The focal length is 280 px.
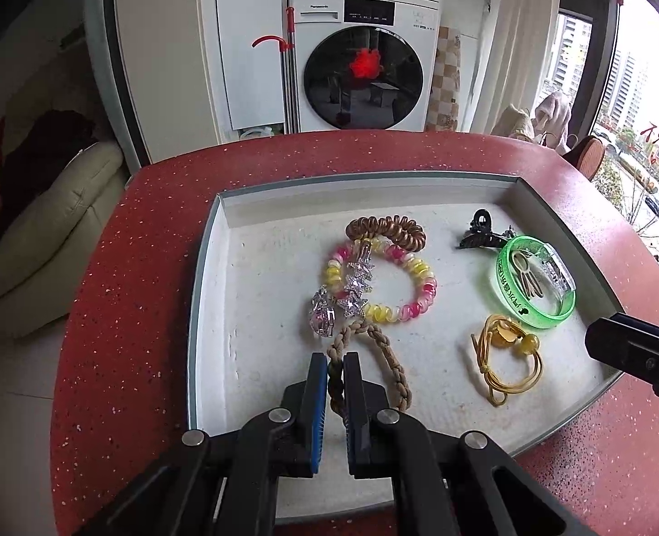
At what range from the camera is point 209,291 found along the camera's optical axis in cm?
15.8

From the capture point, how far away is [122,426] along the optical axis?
119 mm

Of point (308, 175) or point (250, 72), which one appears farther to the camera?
point (250, 72)

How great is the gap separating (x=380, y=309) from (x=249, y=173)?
0.718 feet

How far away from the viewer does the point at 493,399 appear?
0.126 m

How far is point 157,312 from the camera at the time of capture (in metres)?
0.175

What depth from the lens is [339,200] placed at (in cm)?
22.6

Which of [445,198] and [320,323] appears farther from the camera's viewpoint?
[445,198]

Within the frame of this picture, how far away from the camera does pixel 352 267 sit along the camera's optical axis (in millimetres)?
177

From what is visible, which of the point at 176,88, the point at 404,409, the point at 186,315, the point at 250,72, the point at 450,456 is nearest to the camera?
the point at 450,456

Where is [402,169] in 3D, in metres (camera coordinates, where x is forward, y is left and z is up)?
(0.292, -0.080, 0.110)

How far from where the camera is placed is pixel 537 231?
21.9 centimetres

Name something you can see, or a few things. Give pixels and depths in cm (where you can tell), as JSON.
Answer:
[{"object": "crystal charm", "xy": [323, 317], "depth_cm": 15.4}, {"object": "silver star hair clip", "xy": [356, 278], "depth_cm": 17.0}, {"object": "braided tan hair tie", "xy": [370, 365]}]

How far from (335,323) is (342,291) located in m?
0.019

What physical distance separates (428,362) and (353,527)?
0.327 ft

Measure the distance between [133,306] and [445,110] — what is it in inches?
56.05

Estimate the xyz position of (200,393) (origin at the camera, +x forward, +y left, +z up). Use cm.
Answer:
(11.1, 6.0, -5.7)

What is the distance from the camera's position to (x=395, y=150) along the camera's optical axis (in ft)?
1.068
